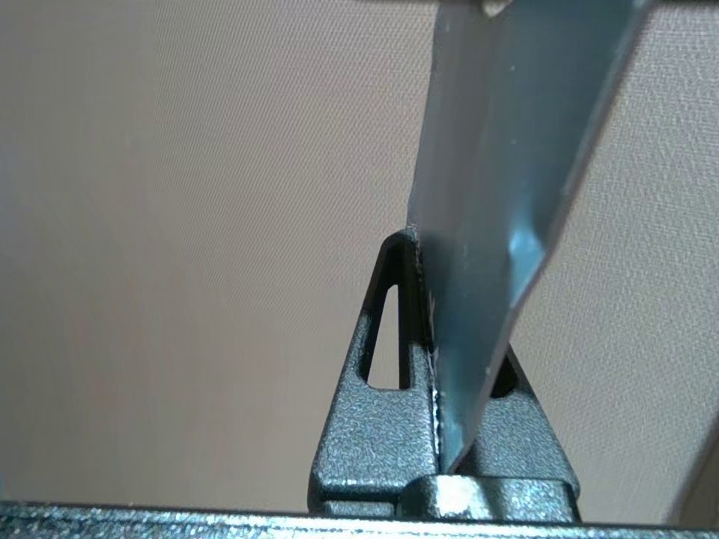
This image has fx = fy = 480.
- Work out how far pixel (49, 35) is from the camera's viewpoint.
- 24.9 centimetres.
- What is the depth value of pixel (126, 120)?
- 23.9 centimetres.
- How far does the camera sit from pixel (150, 63)?
- 21.3 centimetres.
- From where this photo was taken, how far away is pixel (21, 207)?
- 35.0 centimetres.
